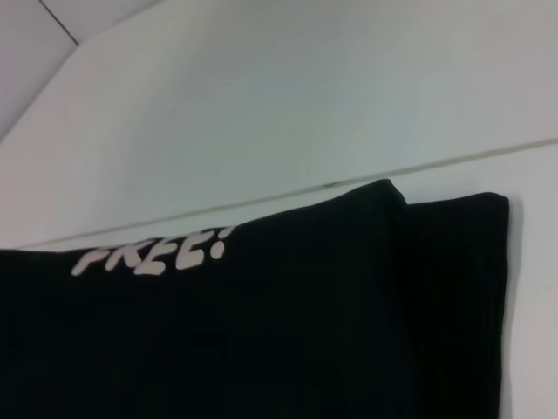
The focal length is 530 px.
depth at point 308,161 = 45 centimetres
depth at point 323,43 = 59 centimetres
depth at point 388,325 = 29 centimetres
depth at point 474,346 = 27 centimetres
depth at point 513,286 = 29 centimetres
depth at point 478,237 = 31 centimetres
